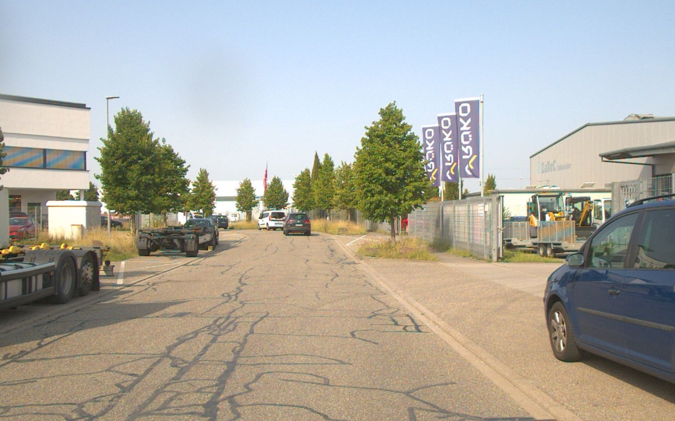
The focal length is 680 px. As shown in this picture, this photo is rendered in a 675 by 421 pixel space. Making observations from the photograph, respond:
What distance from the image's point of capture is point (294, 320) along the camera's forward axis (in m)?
10.6

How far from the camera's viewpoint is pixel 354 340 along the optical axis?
8902 mm

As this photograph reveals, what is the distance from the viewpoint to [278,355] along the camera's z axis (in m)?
7.88

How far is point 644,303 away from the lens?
564cm

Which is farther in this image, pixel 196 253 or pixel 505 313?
pixel 196 253

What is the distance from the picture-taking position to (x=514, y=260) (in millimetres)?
22218

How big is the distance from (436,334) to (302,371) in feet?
9.84

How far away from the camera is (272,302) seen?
42.4ft

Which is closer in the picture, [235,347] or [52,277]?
[235,347]

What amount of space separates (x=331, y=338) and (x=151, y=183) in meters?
24.0

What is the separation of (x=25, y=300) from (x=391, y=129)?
699 inches

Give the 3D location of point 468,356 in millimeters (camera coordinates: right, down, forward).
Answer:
(1533, 1636, 7978)

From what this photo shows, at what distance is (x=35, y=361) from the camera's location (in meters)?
7.95

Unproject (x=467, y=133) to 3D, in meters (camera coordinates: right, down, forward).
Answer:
(5.26, -2.99, 27.68)

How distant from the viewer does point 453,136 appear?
3157cm

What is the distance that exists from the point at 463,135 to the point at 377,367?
21.6 m

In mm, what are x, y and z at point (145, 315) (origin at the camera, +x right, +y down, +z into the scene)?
(-3243, 1695, 11414)

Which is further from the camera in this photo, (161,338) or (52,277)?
(52,277)

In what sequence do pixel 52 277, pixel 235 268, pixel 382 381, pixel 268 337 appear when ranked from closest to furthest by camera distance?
pixel 382 381 → pixel 268 337 → pixel 52 277 → pixel 235 268

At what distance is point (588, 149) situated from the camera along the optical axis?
2585 inches

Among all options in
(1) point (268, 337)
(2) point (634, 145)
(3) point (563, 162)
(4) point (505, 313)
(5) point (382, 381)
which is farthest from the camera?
(3) point (563, 162)

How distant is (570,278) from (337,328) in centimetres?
376

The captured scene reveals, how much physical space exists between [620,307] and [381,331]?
423 cm
